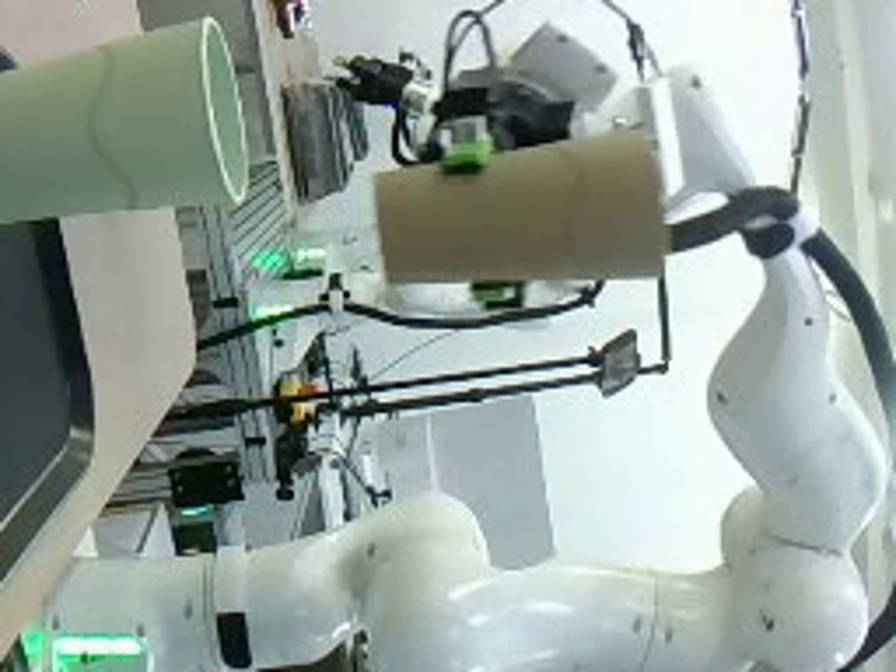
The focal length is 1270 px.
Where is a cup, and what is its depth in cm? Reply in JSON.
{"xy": [127, 124], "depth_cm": 53.6}
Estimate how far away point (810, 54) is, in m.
3.396
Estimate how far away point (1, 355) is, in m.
0.683
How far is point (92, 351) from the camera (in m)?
0.869
